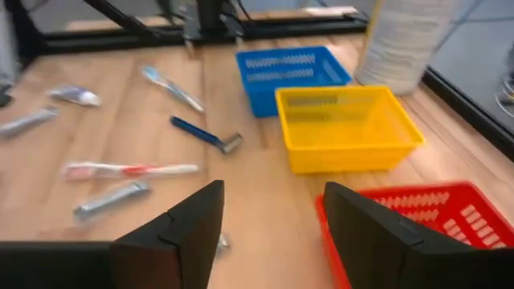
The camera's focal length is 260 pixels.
Operator: Along the tool's up/down axis, how far is the red basket at (450, 207) from the gripper's pointing line? Round it.
Robot: down 9 centimeters
Operator: What's the sideways correction so the jaws line up with the red basket at (450, 207)? Round it.
Robot: right 18 centimeters
Operator: How far should the end effector advance along its axis to be level with the red basket at (450, 207)? Round it.
Robot: about 12 centimeters
